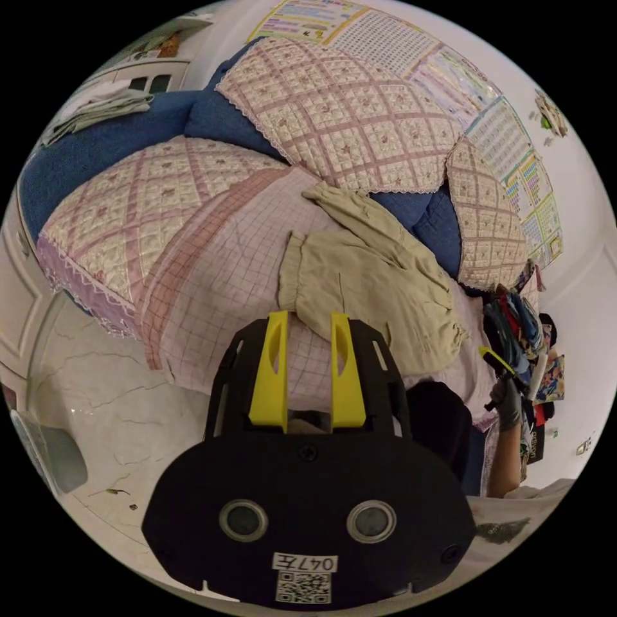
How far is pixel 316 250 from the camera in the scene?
0.47 meters

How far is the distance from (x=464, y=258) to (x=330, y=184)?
0.99 metres

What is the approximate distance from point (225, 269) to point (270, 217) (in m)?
0.23

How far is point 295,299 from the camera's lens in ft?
1.22

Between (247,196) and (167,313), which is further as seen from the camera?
(247,196)

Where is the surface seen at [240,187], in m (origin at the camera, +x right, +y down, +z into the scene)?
(-0.224, -0.395, 0.458)

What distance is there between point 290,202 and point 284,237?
0.610 ft

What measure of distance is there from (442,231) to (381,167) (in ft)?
1.85

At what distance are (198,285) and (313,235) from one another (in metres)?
0.34

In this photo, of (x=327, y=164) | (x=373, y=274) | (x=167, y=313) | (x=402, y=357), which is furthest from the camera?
(x=327, y=164)

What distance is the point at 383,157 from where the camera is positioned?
2.057ft

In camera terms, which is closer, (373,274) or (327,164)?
(373,274)

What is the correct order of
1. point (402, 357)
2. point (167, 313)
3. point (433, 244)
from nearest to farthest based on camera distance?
point (167, 313)
point (402, 357)
point (433, 244)

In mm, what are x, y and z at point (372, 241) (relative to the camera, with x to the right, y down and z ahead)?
(218, -258, 598)

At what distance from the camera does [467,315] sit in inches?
36.93

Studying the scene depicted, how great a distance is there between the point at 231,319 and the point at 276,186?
20.27 inches

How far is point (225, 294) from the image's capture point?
0.31 metres

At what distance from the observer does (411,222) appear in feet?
2.96

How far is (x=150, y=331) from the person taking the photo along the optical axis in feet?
0.85

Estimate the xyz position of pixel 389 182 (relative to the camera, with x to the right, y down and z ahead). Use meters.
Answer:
(0.382, -0.646, 0.704)

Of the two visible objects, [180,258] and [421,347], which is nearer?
[180,258]

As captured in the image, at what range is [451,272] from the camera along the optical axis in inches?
41.56

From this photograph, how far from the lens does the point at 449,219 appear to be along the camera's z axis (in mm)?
828
